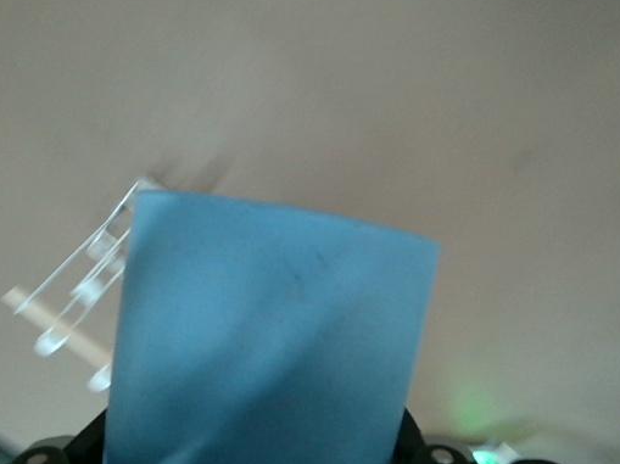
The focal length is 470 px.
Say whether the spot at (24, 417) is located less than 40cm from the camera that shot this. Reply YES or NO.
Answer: NO.
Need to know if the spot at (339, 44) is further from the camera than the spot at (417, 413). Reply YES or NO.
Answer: NO.
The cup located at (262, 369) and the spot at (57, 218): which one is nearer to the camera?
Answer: The cup located at (262, 369).
